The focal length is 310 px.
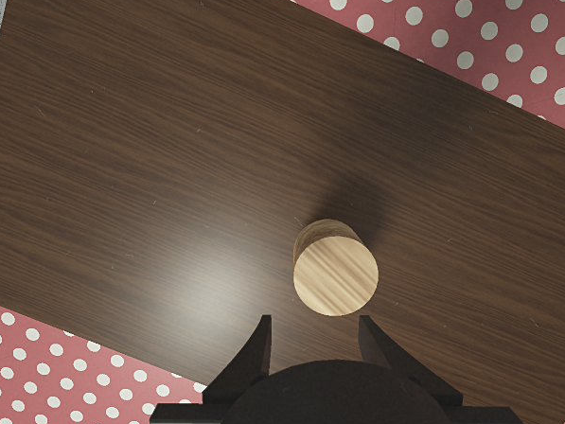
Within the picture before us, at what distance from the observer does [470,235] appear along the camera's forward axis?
0.713ft

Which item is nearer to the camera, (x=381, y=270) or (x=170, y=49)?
(x=170, y=49)

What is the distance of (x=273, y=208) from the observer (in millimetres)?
219

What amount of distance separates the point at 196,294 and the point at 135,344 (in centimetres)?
6.5

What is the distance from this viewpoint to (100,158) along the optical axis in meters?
0.22

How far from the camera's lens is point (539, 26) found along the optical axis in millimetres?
194

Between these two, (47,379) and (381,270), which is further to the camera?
(47,379)

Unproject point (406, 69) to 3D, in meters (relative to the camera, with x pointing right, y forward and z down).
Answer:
(0.079, 0.200, -0.091)

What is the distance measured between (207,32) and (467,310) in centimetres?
26.2

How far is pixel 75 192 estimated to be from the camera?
22.2cm

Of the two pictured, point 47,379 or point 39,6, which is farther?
point 47,379

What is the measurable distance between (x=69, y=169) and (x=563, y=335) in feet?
1.23

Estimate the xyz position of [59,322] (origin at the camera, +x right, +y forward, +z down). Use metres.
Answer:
(-0.170, 0.240, 0.084)

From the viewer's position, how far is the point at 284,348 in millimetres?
238

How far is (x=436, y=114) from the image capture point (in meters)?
0.20

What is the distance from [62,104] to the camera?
211 millimetres

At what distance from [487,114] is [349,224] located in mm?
114

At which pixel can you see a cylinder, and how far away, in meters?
[333,269], 0.177 meters
